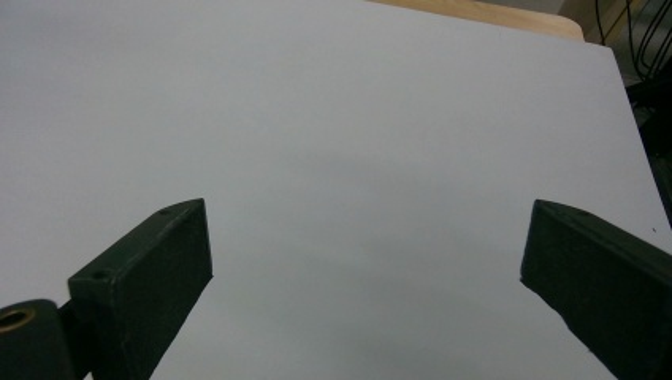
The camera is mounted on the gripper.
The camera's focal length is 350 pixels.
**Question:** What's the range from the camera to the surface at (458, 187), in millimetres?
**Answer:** 207

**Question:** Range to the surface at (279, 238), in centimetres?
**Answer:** 18.2

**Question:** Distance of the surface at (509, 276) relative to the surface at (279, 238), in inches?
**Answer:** 4.7

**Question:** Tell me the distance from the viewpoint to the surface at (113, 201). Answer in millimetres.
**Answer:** 192

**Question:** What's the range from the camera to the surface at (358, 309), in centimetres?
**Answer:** 16.1

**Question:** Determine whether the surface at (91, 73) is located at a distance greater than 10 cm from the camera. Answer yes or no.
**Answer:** yes

